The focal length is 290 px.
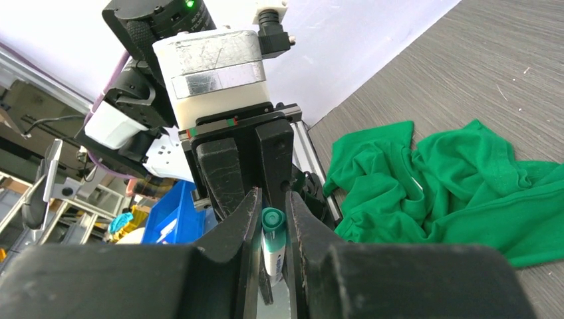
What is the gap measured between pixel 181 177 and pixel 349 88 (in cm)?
45.6

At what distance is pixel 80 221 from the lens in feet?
11.308

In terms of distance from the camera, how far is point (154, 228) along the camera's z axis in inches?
33.87

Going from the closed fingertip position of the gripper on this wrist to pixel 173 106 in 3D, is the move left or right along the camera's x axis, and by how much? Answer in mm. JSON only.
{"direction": "left", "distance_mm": 55}

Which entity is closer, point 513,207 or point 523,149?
point 513,207

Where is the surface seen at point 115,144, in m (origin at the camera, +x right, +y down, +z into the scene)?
(-0.242, -0.028, 0.424)

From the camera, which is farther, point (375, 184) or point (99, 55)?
point (99, 55)

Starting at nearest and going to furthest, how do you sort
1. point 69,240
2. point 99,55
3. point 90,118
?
point 90,118 < point 99,55 < point 69,240

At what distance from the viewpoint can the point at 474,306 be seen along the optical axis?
0.099ft

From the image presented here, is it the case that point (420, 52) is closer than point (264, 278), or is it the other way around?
point (264, 278)

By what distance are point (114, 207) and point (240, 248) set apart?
4537mm

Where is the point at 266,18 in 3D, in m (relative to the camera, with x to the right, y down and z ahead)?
(-0.006, -0.070, 0.139)

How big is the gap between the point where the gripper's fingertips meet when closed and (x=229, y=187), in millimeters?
37

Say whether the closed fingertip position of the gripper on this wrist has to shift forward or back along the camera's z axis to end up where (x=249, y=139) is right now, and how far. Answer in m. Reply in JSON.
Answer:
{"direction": "forward", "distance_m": 0.027}

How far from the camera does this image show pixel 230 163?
167 millimetres

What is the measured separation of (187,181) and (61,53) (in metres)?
0.412

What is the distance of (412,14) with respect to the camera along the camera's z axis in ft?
2.020

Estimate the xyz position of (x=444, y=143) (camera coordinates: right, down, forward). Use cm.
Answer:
(21.3, -2.5, 36.6)

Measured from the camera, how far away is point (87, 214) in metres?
3.592

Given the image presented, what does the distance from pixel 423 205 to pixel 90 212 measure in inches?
165.38

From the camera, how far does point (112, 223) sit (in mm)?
3361

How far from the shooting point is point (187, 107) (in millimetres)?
162

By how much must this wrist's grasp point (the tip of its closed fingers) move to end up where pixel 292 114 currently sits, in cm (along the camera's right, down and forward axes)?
(1.2, -4.9, 3.8)

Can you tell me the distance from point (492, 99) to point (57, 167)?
75.0cm

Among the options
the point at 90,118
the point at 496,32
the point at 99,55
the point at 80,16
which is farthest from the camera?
the point at 99,55

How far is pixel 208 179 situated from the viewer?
16.8 centimetres

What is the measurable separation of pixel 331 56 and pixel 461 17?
0.829 feet
